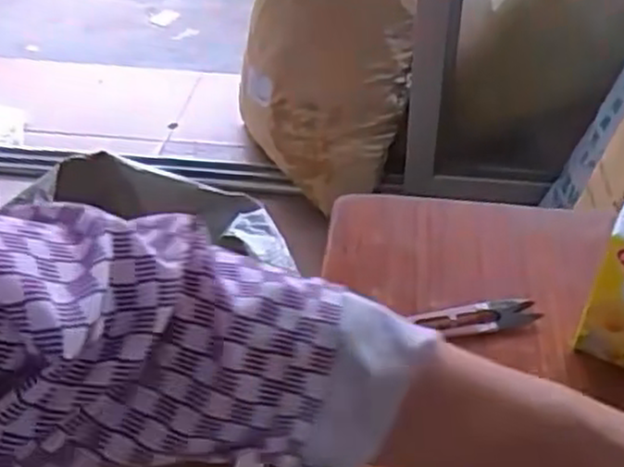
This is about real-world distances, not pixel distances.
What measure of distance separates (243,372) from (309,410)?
1.26 inches

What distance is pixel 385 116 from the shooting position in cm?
136.0

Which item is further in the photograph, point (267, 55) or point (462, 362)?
point (267, 55)

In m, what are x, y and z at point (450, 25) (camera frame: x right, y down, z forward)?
(0.254, -0.381, 1.284)

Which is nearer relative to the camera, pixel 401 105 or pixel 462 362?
pixel 462 362

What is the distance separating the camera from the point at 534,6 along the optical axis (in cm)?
123.3

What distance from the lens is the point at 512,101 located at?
4.654 ft

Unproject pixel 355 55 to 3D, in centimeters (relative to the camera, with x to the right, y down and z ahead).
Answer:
(8.0, -32.0, 127.9)

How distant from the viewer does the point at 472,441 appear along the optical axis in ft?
1.056

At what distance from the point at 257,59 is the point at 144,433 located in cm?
111.6

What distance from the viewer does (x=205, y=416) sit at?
31.2 centimetres

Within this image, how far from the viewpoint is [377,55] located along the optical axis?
1.280 m

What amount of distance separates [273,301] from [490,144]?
1.262 metres

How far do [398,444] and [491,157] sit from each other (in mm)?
1253

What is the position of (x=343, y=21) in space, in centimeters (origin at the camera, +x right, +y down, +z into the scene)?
(5.7, -37.4, 125.4)

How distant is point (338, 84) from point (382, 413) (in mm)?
1053

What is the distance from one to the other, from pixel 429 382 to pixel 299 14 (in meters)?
1.056

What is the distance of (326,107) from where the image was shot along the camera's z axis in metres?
1.325

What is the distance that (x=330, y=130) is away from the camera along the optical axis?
1355mm

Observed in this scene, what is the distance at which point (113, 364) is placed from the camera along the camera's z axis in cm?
29.6
